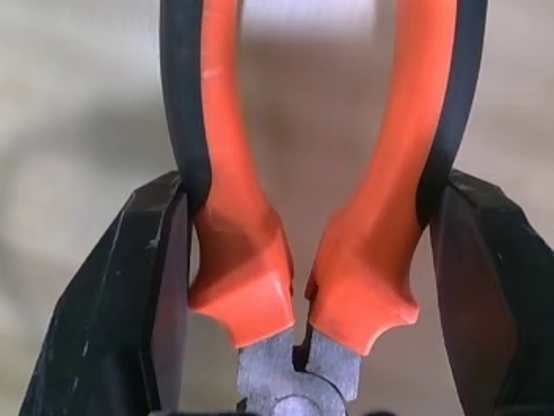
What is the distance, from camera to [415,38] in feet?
0.34

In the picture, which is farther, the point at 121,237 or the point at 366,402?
the point at 366,402

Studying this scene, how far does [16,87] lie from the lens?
131 millimetres

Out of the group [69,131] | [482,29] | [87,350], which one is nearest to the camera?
[87,350]

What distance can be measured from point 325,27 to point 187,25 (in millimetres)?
38

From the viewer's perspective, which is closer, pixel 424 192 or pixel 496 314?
pixel 496 314

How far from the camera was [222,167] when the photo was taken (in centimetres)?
10.9

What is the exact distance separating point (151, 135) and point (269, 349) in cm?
5.1

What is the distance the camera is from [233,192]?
0.11 m

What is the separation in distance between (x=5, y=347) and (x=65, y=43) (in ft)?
0.23

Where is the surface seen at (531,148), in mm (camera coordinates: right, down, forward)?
(54, -13, 132)

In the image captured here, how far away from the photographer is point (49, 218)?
0.444 ft

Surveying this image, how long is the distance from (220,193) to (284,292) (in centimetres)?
2.1

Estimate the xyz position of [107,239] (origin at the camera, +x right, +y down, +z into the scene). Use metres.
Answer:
(-0.027, 0.005, 0.098)

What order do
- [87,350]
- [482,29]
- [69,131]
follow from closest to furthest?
[87,350], [482,29], [69,131]

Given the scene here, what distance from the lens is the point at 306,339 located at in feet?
0.40

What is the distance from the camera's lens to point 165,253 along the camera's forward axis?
0.10 m

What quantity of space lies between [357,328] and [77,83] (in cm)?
7.7

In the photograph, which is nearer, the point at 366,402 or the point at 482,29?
the point at 482,29

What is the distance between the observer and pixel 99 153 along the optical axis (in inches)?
5.23

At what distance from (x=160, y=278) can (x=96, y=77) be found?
2.35 inches

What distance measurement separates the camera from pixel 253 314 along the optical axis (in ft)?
0.38

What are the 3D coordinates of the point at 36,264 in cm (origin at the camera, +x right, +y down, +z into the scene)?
(-5.3, 1.2, 13.7)
